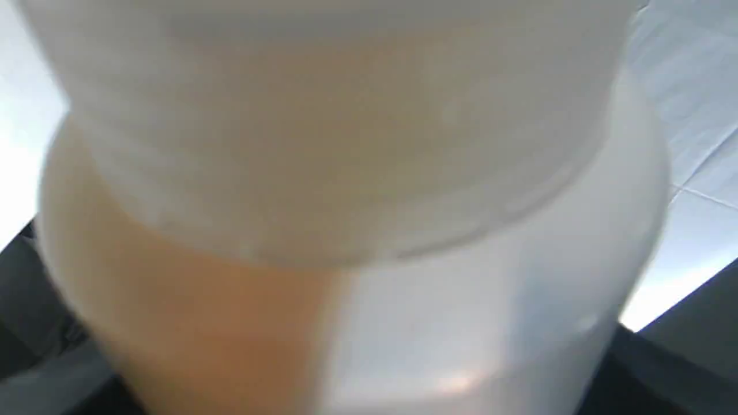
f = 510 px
Q: What's nearer the camera in this picture, the point at (31, 207) or the point at (4, 51)?
A: The point at (4, 51).
Q: What distance separates the point at (22, 104) from the camera?
A: About 0.322 metres.
Q: The point at (4, 51) and the point at (30, 214): distance?
A: About 0.132 metres.
Q: Checking: how far is the point at (19, 126) from my camera right now?
A: About 0.328 metres.
Q: How far away from the viewer does the point at (13, 162) sit?
A: About 0.338 metres.
Q: Can you tell how far the point at (30, 214) is from the camera?
A: About 0.374 metres.
Q: distance from the point at (19, 126) to the point at (13, 162)?
A: About 0.026 metres.
Q: Determine the distance from the point at (31, 207) to the point at (22, 104).
A: About 0.087 metres.
